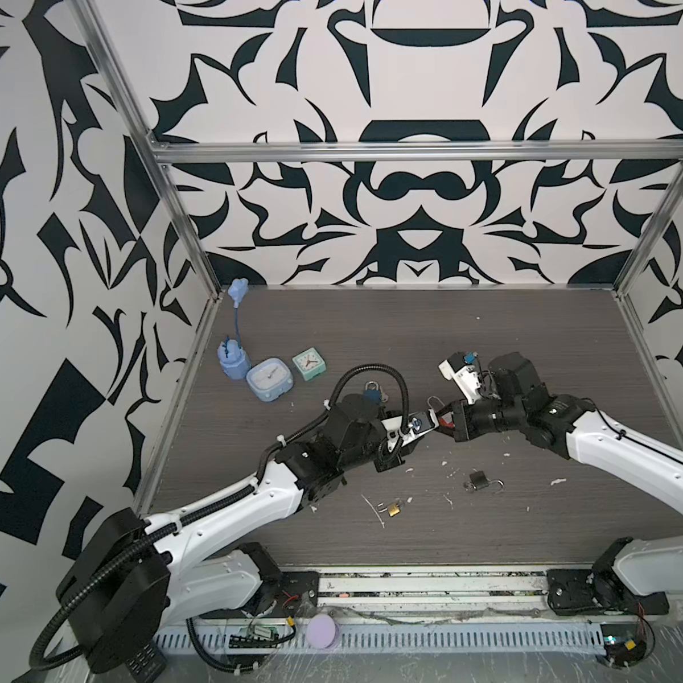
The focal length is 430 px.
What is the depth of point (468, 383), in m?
0.743
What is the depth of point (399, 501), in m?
0.856
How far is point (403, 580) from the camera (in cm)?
78.2
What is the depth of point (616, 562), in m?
0.646
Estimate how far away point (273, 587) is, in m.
0.659
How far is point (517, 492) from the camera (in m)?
0.876
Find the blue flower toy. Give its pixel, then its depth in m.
(234, 363), 0.999 m
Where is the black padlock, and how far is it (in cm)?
(478, 480), 88.5 cm
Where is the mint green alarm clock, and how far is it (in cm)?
(309, 361), 104.9 cm
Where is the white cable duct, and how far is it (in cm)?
(178, 640), 71.2 cm
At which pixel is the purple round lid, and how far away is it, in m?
(320, 627), 0.645 m
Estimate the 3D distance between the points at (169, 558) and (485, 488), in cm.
61.4
